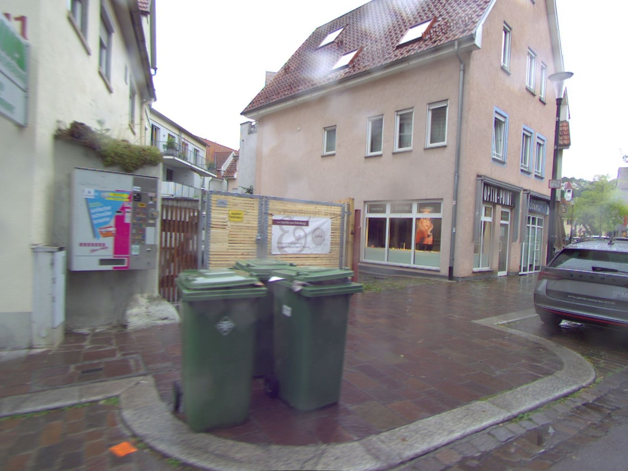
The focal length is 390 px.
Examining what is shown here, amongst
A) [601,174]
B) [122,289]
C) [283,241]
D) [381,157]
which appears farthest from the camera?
[601,174]

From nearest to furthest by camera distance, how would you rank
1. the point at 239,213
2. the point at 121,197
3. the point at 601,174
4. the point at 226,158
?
the point at 121,197, the point at 239,213, the point at 601,174, the point at 226,158

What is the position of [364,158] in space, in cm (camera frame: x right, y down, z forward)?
(172, -257, 1345)

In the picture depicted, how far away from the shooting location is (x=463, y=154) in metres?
11.0

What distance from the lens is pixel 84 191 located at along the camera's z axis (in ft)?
15.2

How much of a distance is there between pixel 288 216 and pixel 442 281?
5.48 metres

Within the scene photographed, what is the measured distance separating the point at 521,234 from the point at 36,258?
1449 centimetres

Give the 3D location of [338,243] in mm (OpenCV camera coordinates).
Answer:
(550, 173, 8730)

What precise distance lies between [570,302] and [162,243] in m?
6.21

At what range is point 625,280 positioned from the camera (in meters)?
5.30

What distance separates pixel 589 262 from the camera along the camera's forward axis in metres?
5.57

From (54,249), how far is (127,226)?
2.85ft

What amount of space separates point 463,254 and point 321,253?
16.3 feet

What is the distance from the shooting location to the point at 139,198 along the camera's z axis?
508cm

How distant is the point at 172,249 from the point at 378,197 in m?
8.15

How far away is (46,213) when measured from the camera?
15.3ft

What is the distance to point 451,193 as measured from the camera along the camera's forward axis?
36.2 ft

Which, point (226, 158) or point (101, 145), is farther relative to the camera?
point (226, 158)

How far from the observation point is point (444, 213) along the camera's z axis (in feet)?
36.9

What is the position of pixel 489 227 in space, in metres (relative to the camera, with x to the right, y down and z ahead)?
(5.61, -0.24, 12.54)

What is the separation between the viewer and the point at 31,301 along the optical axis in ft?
13.4

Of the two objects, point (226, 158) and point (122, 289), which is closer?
point (122, 289)

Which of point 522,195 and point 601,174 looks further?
point 601,174
